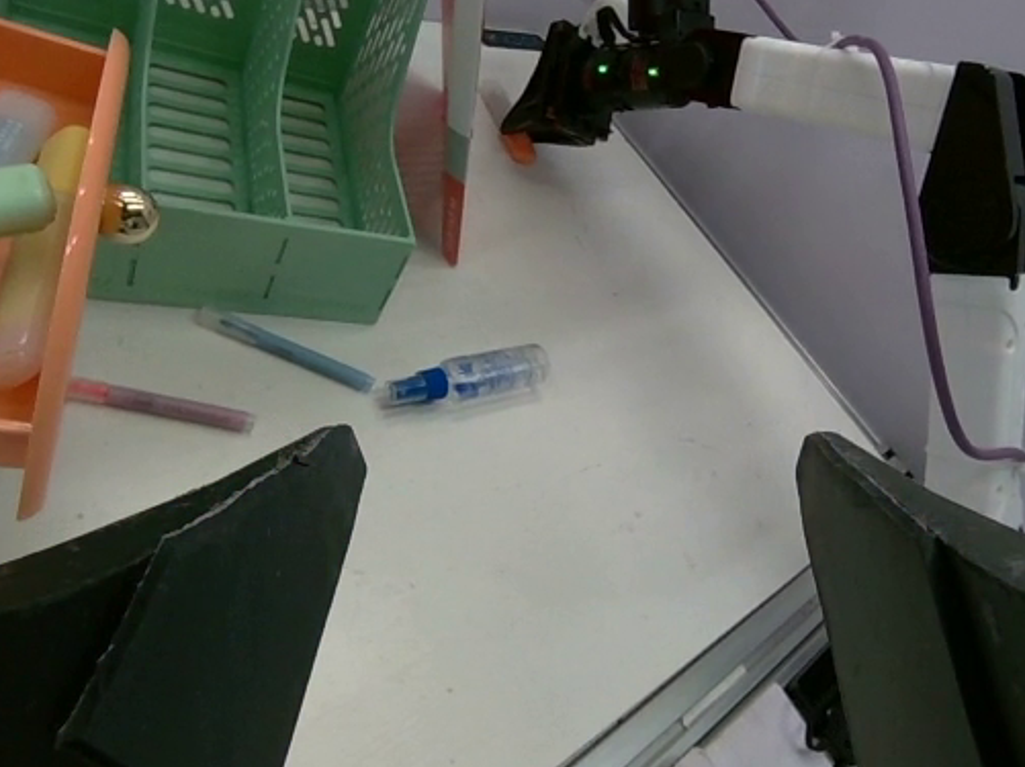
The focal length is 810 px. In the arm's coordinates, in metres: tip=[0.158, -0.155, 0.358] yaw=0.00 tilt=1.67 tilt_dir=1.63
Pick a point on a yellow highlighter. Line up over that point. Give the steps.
Yellow highlighter: at (9, 358)
Spot straight below the gripper: below the image
Gap right in the image: about -0.130 m
Gap up in the image: about 0.088 m
Image right, in the arm's axes = (cos(yaw), sin(yaw)) = (cos(0.00), sin(0.00)) = (1.000, 0.000)
Image up, in the arm's axes = (-sin(yaw), cos(yaw)) = (0.000, 1.000)
Move = gap right * image right + gap up * image up = -0.130 * (1.000, 0.000) + 0.088 * (0.000, 1.000) = (-0.130, 0.088) m
Goal = tip + move = (0.158, -0.155) + (-0.130, 0.088) = (0.028, -0.067) m
Distance to move = sqrt((-0.130)^2 + 0.088^2) = 0.157 m
Lined up to begin with (within 0.02 m)? 0.157 >= 0.02, so no
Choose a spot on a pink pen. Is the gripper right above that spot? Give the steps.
Pink pen: at (99, 393)
Spot straight below the gripper: below the image
Gap right in the image: about -0.136 m
Gap up in the image: about 0.215 m
Image right, in the arm's axes = (cos(yaw), sin(yaw)) = (cos(0.00), sin(0.00)) = (1.000, 0.000)
Image up, in the arm's axes = (-sin(yaw), cos(yaw)) = (0.000, 1.000)
Move = gap right * image right + gap up * image up = -0.136 * (1.000, 0.000) + 0.215 * (0.000, 1.000) = (-0.136, 0.215) m
Goal = tip + move = (0.158, -0.155) + (-0.136, 0.215) = (0.022, 0.060) m
Distance to move = sqrt((-0.136)^2 + 0.215^2) = 0.254 m
Lined up (within 0.02 m)? 0.254 >= 0.02, so no
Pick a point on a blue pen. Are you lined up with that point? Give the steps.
Blue pen: at (226, 326)
Spot straight below the gripper: below the image
Gap right in the image: about -0.093 m
Gap up in the image: about 0.294 m
Image right, in the arm's axes = (cos(yaw), sin(yaw)) = (cos(0.00), sin(0.00)) = (1.000, 0.000)
Image up, in the arm's axes = (-sin(yaw), cos(yaw)) = (0.000, 1.000)
Move = gap right * image right + gap up * image up = -0.093 * (1.000, 0.000) + 0.294 * (0.000, 1.000) = (-0.093, 0.294) m
Goal = tip + move = (0.158, -0.155) + (-0.093, 0.294) = (0.065, 0.139) m
Distance to move = sqrt((-0.093)^2 + 0.294^2) = 0.308 m
Lined up (within 0.02 m)? 0.308 >= 0.02, so no
